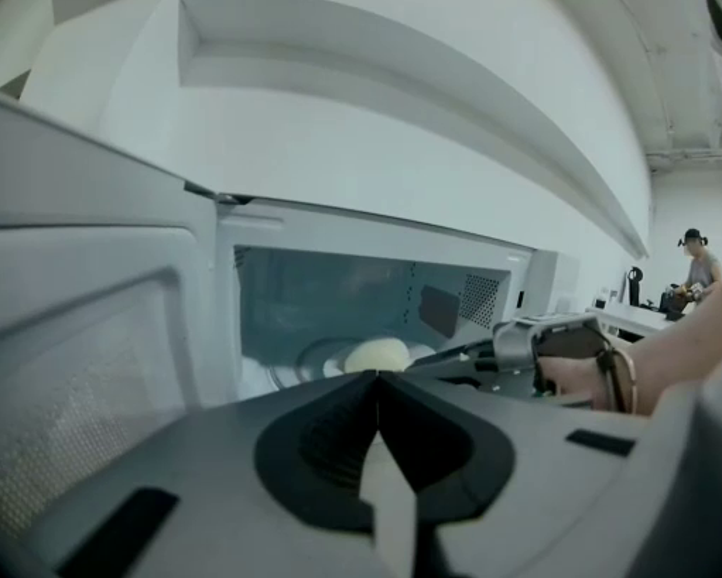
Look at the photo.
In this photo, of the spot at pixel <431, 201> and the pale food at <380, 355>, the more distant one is the spot at pixel <431, 201>.
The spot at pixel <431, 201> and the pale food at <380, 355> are 0.438 m apart.
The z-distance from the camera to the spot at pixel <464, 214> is 0.552 m.
